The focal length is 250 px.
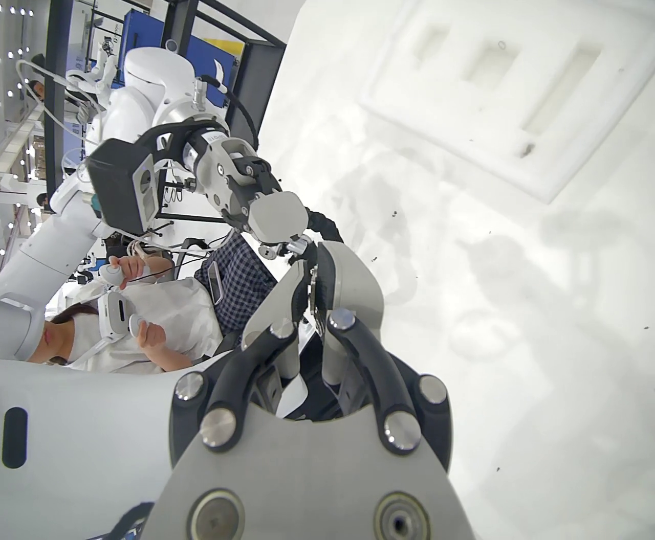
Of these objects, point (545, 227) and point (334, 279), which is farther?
point (545, 227)

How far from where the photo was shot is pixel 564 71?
0.714 ft

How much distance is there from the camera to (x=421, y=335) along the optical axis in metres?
0.370

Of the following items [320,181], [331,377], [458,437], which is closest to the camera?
[331,377]

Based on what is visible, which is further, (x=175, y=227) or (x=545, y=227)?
(x=175, y=227)

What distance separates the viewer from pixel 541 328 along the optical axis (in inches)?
10.57

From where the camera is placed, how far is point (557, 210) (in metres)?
0.254

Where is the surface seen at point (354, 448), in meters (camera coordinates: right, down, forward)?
(0.008, 0.044, 0.056)

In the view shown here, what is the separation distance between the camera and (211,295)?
925 mm

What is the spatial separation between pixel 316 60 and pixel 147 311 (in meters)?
0.909

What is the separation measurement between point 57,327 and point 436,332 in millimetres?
1033

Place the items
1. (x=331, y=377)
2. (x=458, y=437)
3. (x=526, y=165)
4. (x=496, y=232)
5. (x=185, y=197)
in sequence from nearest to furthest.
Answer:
1. (x=331, y=377)
2. (x=526, y=165)
3. (x=496, y=232)
4. (x=458, y=437)
5. (x=185, y=197)

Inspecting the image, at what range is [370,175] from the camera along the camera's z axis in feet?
1.383

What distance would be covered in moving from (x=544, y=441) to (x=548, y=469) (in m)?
0.036

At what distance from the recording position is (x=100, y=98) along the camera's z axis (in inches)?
75.84

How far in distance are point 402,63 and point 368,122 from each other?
0.100m

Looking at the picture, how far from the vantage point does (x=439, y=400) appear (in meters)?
0.067

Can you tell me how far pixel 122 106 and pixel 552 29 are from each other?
470 mm

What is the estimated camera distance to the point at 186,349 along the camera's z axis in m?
0.830

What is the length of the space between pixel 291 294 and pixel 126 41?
87.96 inches

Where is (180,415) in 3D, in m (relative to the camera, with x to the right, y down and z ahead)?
(-0.037, 0.041, 0.063)

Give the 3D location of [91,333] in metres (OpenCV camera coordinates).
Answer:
(-0.721, 0.226, 0.734)

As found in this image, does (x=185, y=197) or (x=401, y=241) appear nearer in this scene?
(x=401, y=241)
